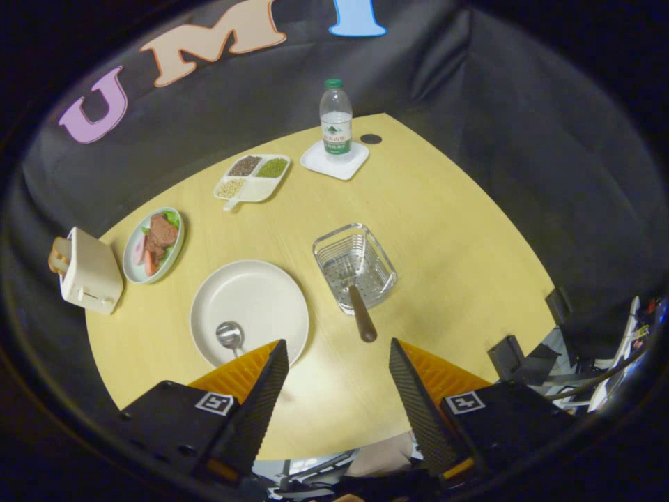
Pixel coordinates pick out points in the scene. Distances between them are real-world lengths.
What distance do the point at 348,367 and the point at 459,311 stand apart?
0.651 feet

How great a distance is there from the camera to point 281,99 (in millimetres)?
552

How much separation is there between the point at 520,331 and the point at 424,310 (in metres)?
0.196

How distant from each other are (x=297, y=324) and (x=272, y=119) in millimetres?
705

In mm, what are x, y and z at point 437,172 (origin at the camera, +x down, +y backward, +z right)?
(-221, -483, 247)

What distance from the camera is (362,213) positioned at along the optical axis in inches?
16.82

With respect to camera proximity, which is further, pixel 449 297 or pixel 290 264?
pixel 290 264

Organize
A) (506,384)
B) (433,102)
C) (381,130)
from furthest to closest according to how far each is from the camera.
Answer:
(433,102), (381,130), (506,384)

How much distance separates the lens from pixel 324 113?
1.289ft

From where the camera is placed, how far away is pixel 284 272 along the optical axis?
0.335 m

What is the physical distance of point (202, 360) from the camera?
0.975ft

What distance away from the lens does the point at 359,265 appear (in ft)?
1.166

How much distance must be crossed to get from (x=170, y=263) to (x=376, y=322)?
0.409m

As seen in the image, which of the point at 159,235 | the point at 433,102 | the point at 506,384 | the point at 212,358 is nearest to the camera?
the point at 506,384

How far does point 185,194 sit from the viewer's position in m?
0.516

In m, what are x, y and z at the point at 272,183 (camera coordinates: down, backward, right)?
(-0.172, -0.471, -0.136)

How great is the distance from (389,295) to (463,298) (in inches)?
5.01

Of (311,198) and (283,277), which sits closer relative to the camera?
(283,277)

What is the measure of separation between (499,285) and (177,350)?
23.52 inches

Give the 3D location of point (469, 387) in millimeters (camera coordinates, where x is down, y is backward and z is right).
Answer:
(71, -72, 61)

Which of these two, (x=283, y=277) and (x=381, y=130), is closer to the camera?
(x=283, y=277)

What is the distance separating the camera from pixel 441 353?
280mm

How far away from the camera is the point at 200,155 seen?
0.616 metres
